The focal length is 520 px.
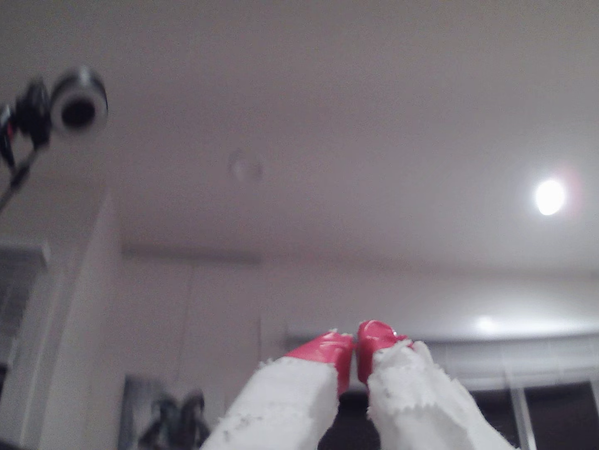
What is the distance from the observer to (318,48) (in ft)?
4.655

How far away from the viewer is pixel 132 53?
4.680ft

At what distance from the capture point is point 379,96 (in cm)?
150.6

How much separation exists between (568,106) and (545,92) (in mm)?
114

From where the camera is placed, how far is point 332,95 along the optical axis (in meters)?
1.510

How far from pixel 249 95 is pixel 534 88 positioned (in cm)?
91.0

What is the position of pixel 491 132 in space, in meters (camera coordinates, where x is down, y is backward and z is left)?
(-0.306, -1.555, -0.622)

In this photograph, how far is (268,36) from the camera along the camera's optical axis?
4.591 feet

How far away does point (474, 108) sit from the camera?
4.950ft

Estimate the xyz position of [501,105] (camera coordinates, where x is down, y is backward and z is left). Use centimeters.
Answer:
(-38.7, -149.9, -64.2)

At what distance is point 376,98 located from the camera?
1.510 meters

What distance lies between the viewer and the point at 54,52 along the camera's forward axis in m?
1.409

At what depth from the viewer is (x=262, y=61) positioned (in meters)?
1.445

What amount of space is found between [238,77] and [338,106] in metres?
0.317

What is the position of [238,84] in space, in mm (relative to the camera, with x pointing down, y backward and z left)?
(-424, -1495, 184)
